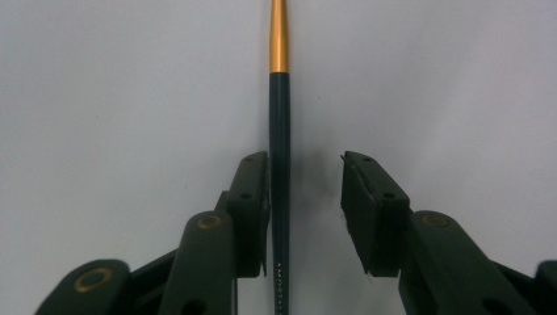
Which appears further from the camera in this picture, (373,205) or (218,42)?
(218,42)

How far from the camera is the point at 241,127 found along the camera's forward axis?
0.111m

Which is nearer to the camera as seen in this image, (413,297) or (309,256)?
(413,297)

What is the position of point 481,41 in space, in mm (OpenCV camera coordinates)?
(81, -47, 114)

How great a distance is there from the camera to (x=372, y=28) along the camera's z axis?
11.1 centimetres

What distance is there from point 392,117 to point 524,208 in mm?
71

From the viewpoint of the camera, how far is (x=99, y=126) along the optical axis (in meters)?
0.108

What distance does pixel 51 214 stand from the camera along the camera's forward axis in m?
0.110

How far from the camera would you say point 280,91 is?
106 mm

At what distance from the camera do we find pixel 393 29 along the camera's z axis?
0.365 ft

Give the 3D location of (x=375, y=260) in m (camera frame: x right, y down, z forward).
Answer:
(0.025, 0.026, 0.073)

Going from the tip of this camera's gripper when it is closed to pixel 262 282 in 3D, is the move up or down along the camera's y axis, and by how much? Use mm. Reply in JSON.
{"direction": "down", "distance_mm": 44}

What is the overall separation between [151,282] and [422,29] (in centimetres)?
12.6

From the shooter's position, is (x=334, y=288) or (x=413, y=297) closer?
(x=413, y=297)

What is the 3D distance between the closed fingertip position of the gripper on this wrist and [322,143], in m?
0.015

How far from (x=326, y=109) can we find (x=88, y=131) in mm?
92

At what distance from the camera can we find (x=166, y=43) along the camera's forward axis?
0.351 feet

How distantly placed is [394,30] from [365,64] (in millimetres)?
18

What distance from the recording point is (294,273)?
11.8 cm

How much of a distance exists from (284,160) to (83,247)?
87mm

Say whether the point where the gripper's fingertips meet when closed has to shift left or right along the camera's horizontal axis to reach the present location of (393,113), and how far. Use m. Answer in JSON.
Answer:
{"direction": "right", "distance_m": 0.036}

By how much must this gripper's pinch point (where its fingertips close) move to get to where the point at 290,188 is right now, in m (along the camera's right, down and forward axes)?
(-0.005, 0.005, 0.001)

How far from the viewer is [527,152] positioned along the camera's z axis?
0.391ft

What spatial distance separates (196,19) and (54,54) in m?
0.054

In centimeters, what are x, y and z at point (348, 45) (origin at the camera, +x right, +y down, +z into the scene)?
(2.7, -4.4, 11.1)
